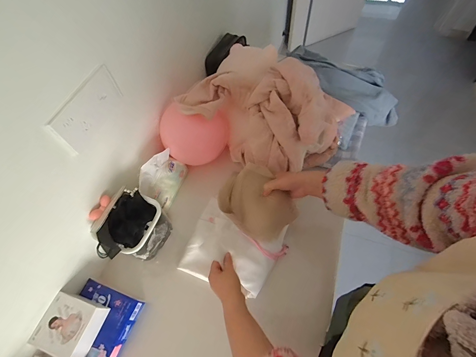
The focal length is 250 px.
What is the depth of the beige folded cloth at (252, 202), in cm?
62.2
